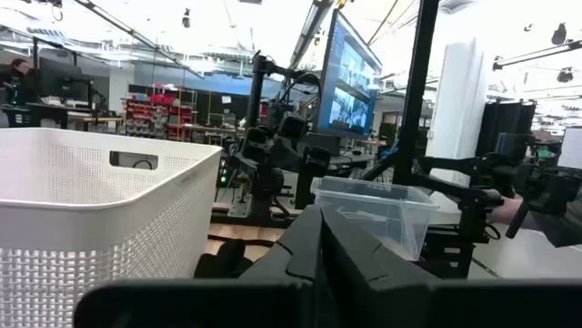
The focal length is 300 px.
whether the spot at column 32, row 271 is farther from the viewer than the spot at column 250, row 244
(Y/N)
N
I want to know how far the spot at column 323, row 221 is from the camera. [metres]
0.093
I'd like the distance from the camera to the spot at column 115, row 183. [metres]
0.487
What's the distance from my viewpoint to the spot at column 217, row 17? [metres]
4.779
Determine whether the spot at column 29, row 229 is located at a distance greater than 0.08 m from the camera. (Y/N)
Y
